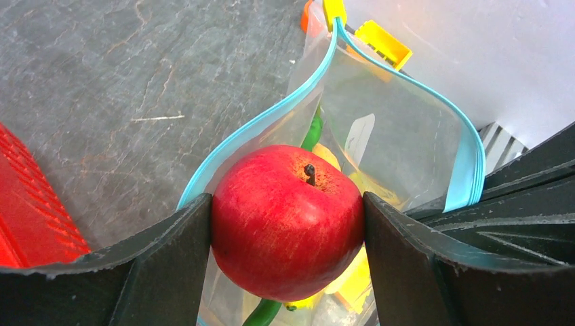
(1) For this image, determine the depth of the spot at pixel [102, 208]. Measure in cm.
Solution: 35.1 centimetres.
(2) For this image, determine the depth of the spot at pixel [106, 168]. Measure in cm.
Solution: 36.7 centimetres.
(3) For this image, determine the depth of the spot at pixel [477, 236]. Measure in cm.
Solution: 12.1 centimetres.
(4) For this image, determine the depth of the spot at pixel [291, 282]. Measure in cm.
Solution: 11.7 centimetres.
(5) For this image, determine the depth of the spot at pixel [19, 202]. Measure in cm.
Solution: 21.2 centimetres.
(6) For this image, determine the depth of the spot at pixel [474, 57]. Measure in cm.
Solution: 48.7 centimetres.
